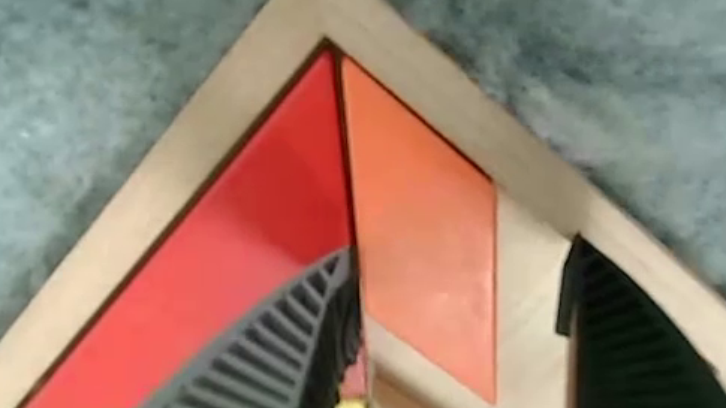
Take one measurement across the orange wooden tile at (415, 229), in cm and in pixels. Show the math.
True span ≈ 2.5 cm
Edge pixels: (357, 235), (494, 223)
Apparent span = √((494 − 357)² + (235 − 223)²) = 138 px
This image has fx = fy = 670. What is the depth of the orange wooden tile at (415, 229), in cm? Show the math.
Distance from the camera = focal length × true span / apparent span = 670 × 2.5 / 138 = 12.1 cm
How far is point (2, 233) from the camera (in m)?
0.127
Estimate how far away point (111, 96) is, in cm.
11.6
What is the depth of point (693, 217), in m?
0.130
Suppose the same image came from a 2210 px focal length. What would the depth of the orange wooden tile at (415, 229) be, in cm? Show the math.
Distance from the camera = focal length × true span / apparent span = 2210 × 2.5 / 138 = 40.0 cm
